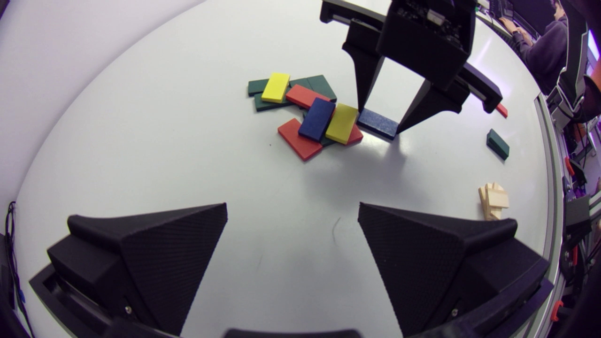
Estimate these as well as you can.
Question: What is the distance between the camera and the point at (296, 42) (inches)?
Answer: 11.3 inches

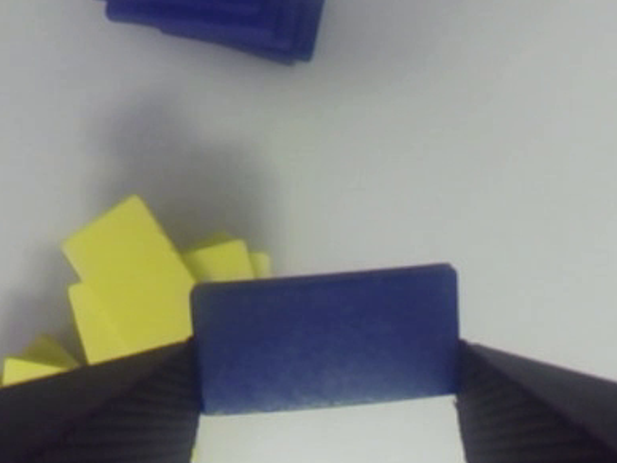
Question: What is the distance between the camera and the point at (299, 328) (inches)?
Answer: 5.5 inches

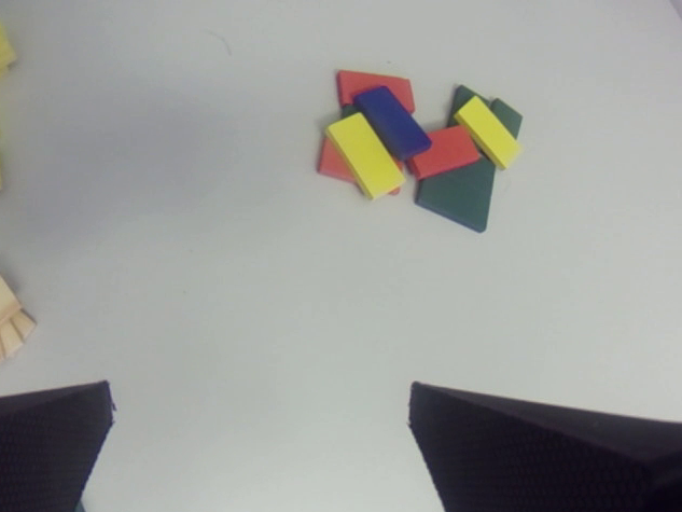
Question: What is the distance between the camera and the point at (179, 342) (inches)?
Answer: 8.0 inches

